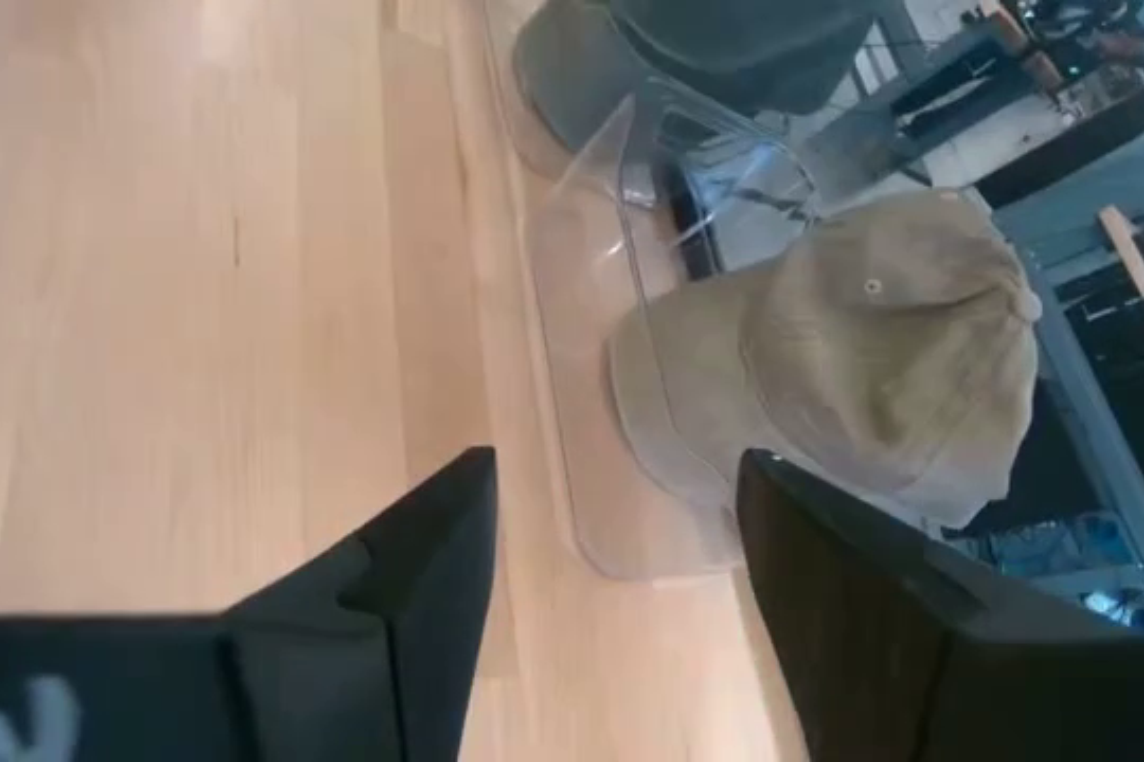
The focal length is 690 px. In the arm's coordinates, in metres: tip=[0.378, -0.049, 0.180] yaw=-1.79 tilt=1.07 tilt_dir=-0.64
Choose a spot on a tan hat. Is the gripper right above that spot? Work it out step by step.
Tan hat: at (839, 358)
Going straight down, the gripper lands at: (249, 669)
Error right in the picture: about 0.222 m
Error up in the picture: about 0.154 m
Picture right, in the arm's axes = (cos(yaw), sin(yaw)) = (cos(-1.79), sin(-1.79)) = (-0.217, -0.976)
Picture up, in the arm's axes = (-sin(yaw), cos(yaw)) = (0.976, -0.217)
Move = error right * picture right + error up * picture up = 0.222 * (-0.217, -0.976) + 0.154 * (0.976, -0.217) = (0.102, -0.250) m
Target = tip + move = (0.378, -0.049) + (0.102, -0.250) = (0.480, -0.299) m
Distance to move = sqrt(0.102^2 + (-0.250)^2) = 0.270 m
Lined up (within 0.02 m)? 0.270 >= 0.02, so no
